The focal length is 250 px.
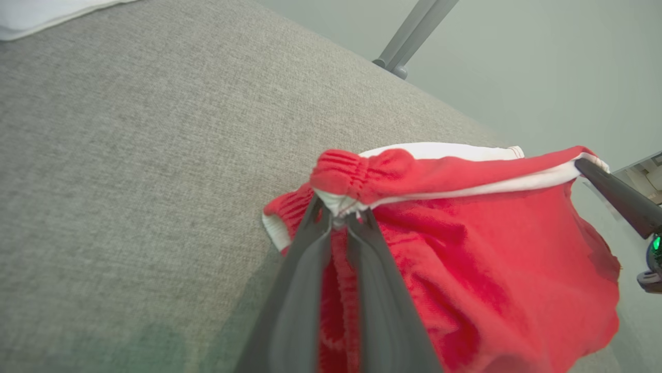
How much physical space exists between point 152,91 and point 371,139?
0.131m

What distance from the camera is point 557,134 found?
0.766m

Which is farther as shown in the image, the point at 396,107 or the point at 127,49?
the point at 396,107

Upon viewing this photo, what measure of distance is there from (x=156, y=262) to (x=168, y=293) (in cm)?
1.2

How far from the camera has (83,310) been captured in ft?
0.241

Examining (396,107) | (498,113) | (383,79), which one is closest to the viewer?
(396,107)

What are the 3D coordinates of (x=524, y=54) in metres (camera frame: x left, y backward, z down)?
(-0.446, -0.566, -0.285)

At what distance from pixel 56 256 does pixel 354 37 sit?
23.16 inches

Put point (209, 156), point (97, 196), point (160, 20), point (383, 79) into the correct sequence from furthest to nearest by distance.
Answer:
point (383, 79) > point (160, 20) > point (209, 156) > point (97, 196)

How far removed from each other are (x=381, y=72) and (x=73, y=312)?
27.9 cm

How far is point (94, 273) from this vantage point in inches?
3.10

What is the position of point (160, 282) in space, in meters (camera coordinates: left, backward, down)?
(0.060, -0.086, 0.037)

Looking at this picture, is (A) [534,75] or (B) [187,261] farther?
(A) [534,75]

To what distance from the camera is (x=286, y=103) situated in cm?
15.8

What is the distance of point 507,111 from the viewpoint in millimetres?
704

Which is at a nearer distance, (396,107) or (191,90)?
(191,90)

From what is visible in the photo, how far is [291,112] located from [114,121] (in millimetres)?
88

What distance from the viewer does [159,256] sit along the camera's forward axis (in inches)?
3.51

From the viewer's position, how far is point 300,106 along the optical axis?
164mm

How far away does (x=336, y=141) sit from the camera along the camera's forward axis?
162 mm

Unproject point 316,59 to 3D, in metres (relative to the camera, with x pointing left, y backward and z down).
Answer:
(0.012, -0.209, -0.099)

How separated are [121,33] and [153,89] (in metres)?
0.043

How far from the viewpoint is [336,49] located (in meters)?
0.238
